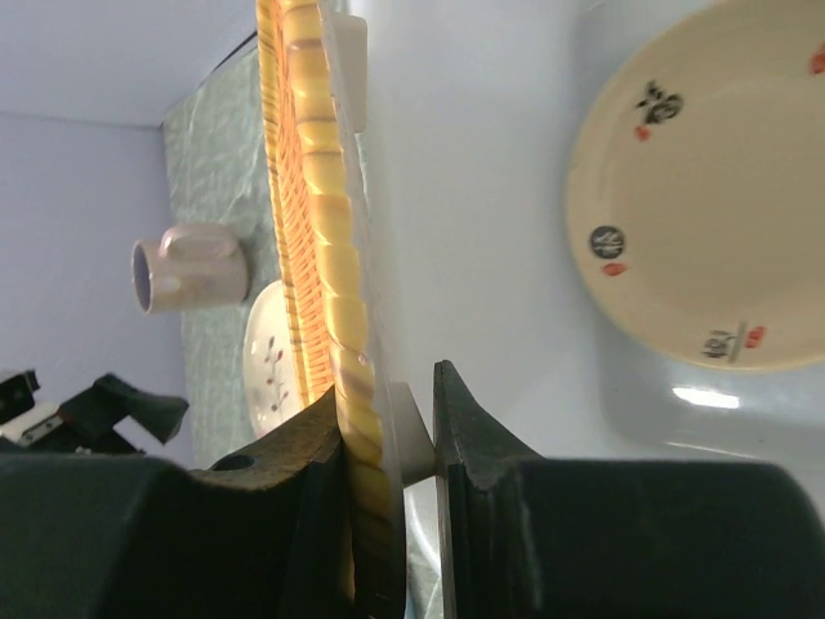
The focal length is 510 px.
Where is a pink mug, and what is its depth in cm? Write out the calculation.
Location: (194, 270)
Endpoints: (133, 273), (246, 259)
Apparent size = sqrt((246 - 133)**2 + (273 - 259)**2) = 114 px
Actual size ~ 13.4 cm
Depth = focal length * actual size / apparent size = 510 * 13.4 / 114 = 59.9 cm
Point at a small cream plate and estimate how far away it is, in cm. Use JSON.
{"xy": [271, 386], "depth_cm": 51.3}
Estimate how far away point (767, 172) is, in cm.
21.0
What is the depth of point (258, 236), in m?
0.61
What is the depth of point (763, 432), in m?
0.23
